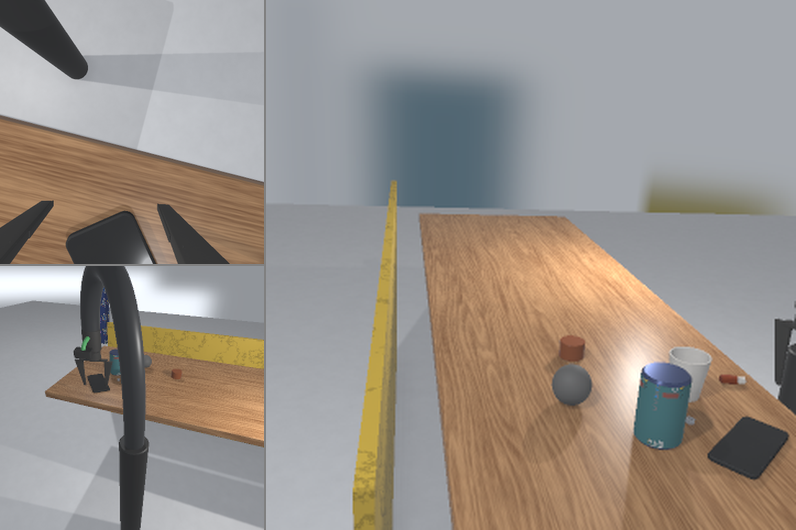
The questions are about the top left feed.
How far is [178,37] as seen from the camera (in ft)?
2.619

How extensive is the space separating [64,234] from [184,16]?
0.844 metres

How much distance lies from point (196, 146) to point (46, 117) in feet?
1.988

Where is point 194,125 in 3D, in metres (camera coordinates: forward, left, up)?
(0.828, -0.247, 0.024)

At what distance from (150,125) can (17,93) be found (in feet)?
1.750

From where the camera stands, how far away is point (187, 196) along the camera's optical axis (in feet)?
0.694

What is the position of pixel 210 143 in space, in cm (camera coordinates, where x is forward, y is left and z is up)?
(83.6, -31.2, -4.5)

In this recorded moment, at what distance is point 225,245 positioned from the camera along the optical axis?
0.218 m

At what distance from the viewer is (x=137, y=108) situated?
813mm

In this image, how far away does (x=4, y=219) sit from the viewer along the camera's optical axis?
0.674 ft

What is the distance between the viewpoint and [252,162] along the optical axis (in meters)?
0.850

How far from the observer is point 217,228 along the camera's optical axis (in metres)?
0.216

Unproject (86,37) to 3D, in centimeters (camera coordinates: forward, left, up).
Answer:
(78.3, 17.5, 36.2)

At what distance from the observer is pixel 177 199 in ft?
0.694

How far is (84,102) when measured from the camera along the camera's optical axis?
31.57 inches
